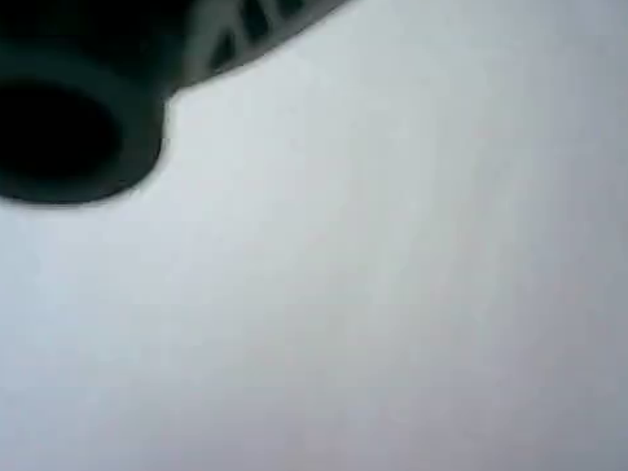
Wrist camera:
Give the depth of the spot at 80,220 relative to the camera. Write numbers in words.
two hundred twenty millimetres
How far off is the spot at 500,453 from whoever took this picture? Write numbers in words.
two hundred twenty-five millimetres
Does the spot at 522,428 fall at a range of less than 500 millimetres from the camera?
yep
Distance from the spot at 500,453 to the spot at 427,374? Write numbers in words.
forty-four millimetres
Tell me the distance from the camera to the spot at 427,374. Write numbers in words.
two hundred twenty-three millimetres
How far is the spot at 57,397 to the spot at 126,443? Write numbers in words.
thirty-one millimetres
What distance is the spot at 57,397 from the camera at? Write numbers in words.
two hundred twenty-four millimetres
